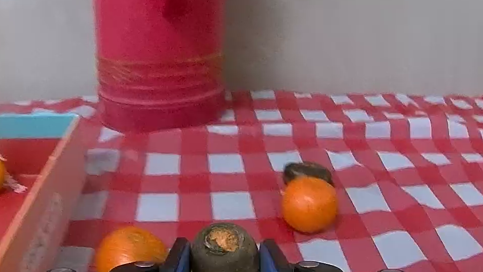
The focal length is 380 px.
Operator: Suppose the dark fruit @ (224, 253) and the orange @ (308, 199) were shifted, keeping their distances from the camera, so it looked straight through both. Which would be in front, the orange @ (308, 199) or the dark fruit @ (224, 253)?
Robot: the dark fruit
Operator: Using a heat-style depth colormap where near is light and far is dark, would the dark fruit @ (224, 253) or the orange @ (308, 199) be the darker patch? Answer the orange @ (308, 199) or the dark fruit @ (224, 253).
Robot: the orange
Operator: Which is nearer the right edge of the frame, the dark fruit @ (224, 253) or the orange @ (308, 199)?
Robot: the orange
